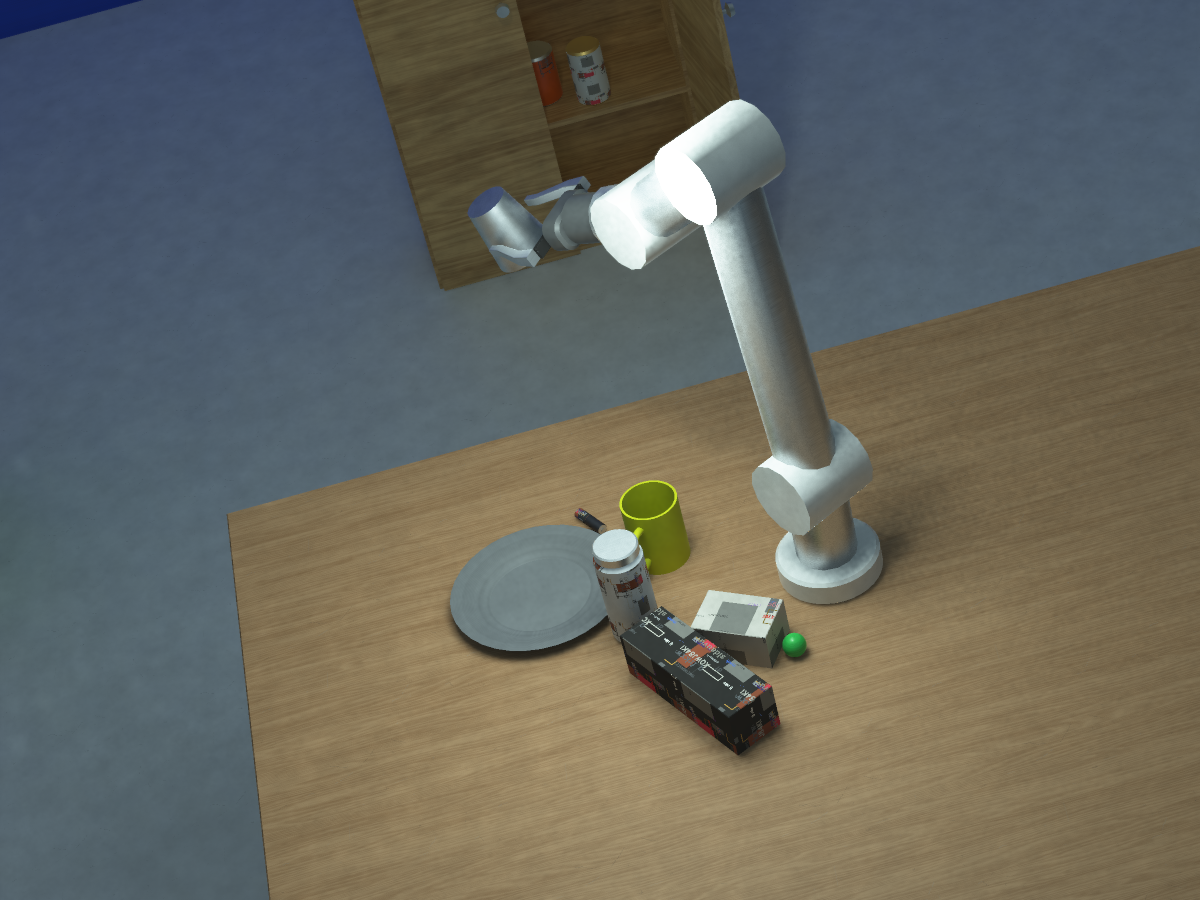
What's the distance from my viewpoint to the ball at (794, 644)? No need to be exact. 3.2 meters
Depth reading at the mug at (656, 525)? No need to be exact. 3.4 meters
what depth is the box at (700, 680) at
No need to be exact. 3.2 meters
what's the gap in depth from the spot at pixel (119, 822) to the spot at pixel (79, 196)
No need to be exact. 1.5 meters
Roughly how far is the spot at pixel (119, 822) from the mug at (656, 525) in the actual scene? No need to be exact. 1.5 meters
